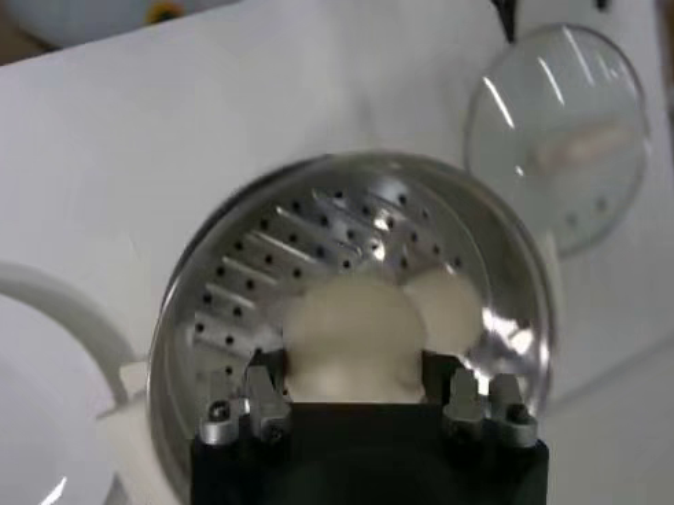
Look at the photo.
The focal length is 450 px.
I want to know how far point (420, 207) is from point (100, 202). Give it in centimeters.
30.5 centimeters
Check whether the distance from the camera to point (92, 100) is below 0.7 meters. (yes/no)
yes
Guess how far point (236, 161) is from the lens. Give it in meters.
0.467 meters
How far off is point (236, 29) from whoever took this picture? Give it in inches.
17.8 inches
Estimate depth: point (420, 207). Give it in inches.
14.9 inches
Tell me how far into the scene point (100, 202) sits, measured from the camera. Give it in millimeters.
433 millimeters
